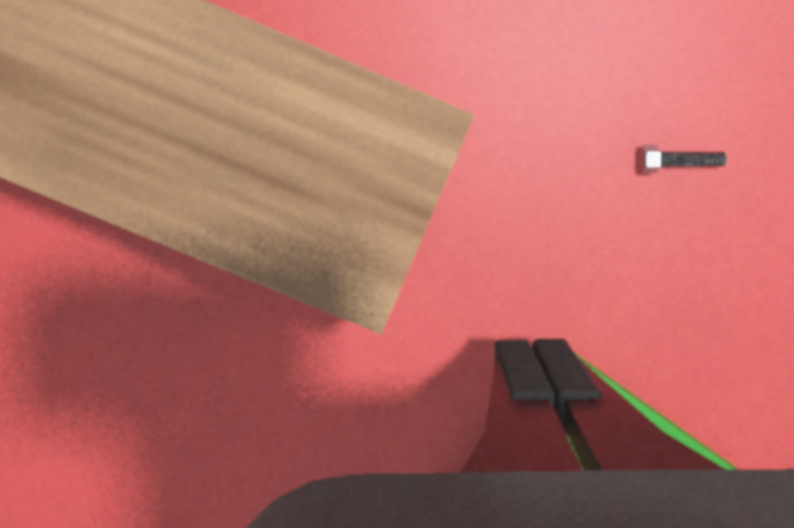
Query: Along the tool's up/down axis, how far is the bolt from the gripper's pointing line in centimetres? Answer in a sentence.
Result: In the gripper's frame, the bolt's up/down displacement from the approach line is 4.2 cm up.
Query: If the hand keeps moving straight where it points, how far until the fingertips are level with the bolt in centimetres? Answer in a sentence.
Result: The approach depth from the fingertips to the bolt is about 1.8 cm.
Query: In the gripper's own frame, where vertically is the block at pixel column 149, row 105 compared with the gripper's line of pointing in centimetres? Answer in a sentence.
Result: Looking through the wrist camera, the vertical separation between the gripper's forward line and the block at pixel column 149, row 105 is 5.5 cm up.
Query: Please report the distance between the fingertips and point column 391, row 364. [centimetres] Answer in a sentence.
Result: Right now, point column 391, row 364 is 3.9 cm from the gripper tips.
